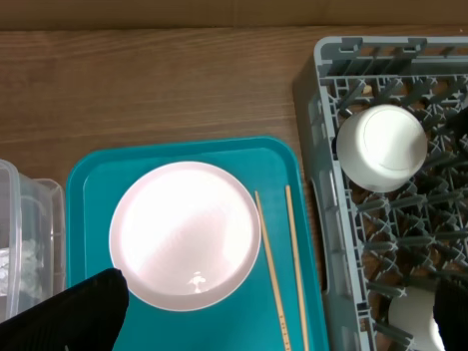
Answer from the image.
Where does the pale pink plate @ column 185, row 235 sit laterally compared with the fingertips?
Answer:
left 12.9 cm
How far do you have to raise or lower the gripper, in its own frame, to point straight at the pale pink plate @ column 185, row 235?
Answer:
down 19.0 cm
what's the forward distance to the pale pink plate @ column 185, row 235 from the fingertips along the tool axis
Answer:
27.5 cm
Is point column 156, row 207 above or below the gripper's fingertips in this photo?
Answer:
above
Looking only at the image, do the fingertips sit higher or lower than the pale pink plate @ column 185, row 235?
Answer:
lower
